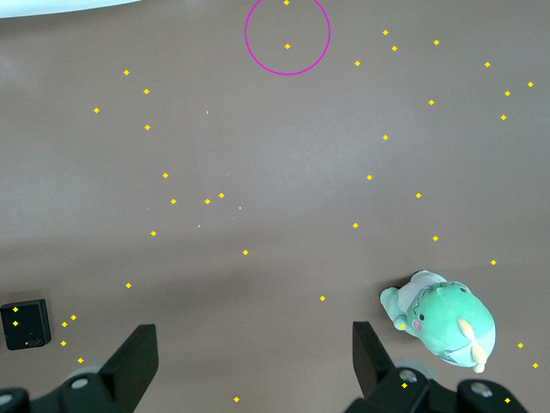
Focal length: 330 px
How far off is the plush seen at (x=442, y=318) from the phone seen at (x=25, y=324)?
Around 0.695 meters.
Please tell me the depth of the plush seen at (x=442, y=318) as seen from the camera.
The camera is 0.432 meters from the plush seen at (x=442, y=318).
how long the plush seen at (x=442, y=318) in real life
0.152 meters or so.
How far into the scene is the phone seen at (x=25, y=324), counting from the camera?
Its depth is about 0.596 meters.
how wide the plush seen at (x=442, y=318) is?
About 0.098 meters.
